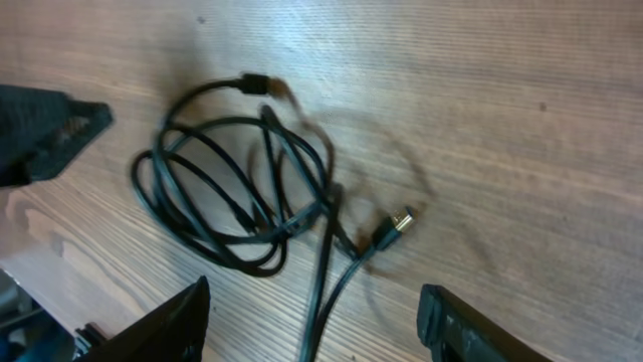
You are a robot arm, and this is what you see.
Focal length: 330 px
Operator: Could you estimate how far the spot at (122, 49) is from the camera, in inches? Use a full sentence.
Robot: The spot at (122, 49) is at a depth of 12.9 in.
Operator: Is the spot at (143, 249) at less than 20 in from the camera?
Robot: yes
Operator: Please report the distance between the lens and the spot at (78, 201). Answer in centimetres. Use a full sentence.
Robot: The distance between the lens and the spot at (78, 201) is 43.9 cm.
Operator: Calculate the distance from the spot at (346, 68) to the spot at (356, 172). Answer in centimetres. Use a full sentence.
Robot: Between the spot at (346, 68) and the spot at (356, 172), the distance is 6.7 cm.
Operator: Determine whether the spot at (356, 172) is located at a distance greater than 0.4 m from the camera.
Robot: no
